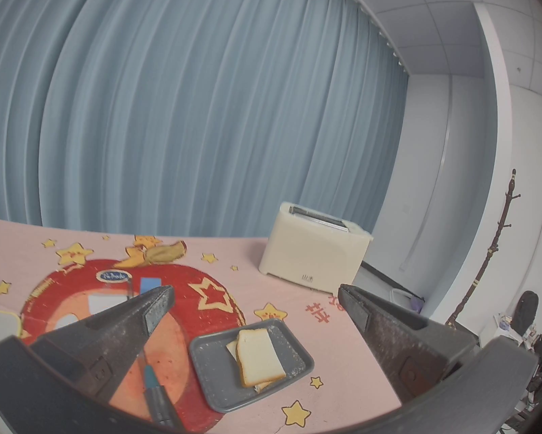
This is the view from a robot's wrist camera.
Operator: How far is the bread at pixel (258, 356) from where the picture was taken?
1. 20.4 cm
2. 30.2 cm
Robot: 1
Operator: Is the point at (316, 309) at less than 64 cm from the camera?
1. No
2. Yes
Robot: 2
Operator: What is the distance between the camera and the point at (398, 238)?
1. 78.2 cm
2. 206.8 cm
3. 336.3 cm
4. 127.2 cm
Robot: 2
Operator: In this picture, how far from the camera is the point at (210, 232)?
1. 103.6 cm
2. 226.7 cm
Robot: 1
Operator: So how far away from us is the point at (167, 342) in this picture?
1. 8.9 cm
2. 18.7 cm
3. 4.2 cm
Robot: 2
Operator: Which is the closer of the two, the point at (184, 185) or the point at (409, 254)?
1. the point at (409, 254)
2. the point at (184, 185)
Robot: 2
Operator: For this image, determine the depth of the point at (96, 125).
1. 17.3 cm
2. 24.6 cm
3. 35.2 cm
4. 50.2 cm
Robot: 4
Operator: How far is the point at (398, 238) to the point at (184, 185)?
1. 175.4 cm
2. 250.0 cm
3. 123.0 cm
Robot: 2
